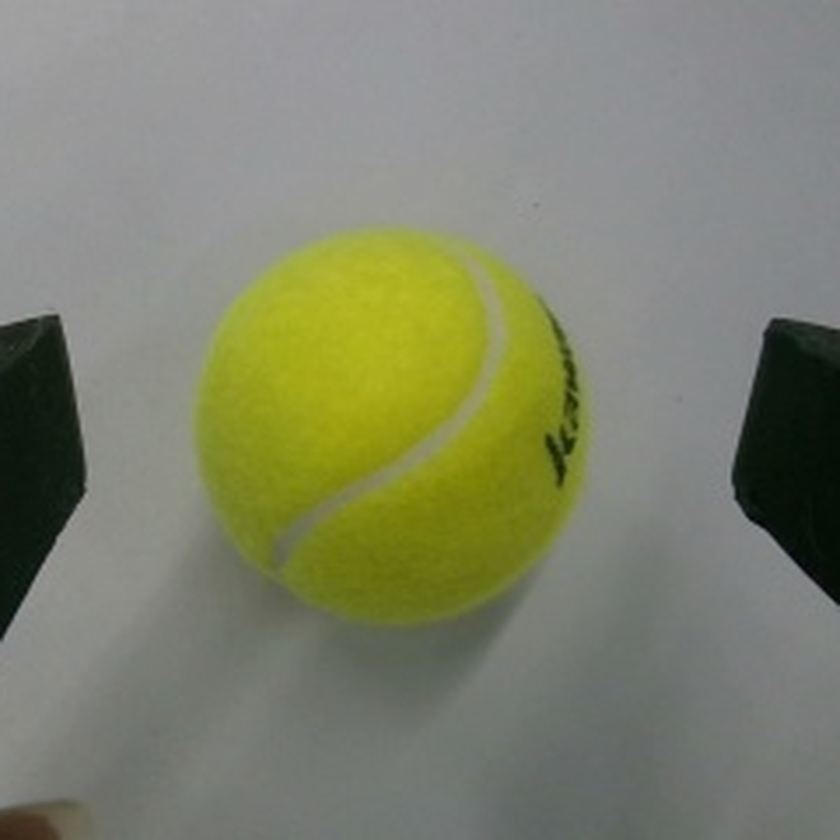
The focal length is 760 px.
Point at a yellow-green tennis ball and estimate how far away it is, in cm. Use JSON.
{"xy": [393, 411], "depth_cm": 10.0}
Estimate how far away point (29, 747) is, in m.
0.141
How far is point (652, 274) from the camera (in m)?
0.183
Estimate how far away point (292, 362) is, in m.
0.104
